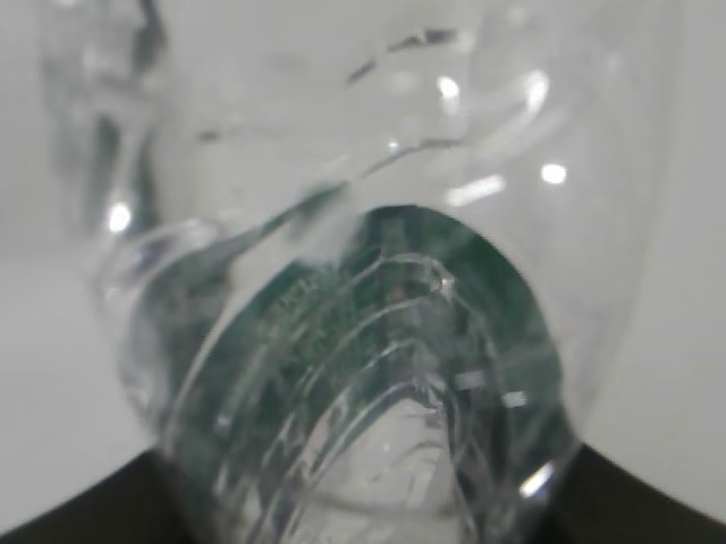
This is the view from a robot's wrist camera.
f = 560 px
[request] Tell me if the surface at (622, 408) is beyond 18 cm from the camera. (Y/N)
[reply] Y
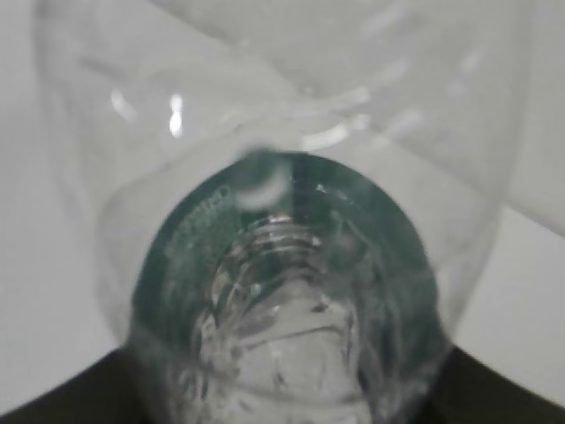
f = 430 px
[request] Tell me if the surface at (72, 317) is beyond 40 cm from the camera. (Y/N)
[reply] N
